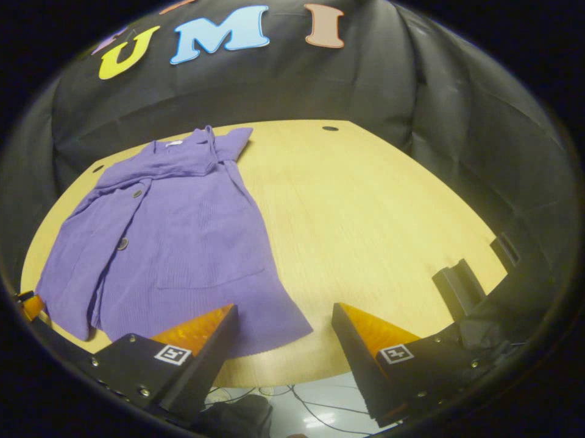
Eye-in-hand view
range to pixel 367,153	0.41 m
range to pixel 340,274	0.18 m
range to pixel 403,348	0.06 m
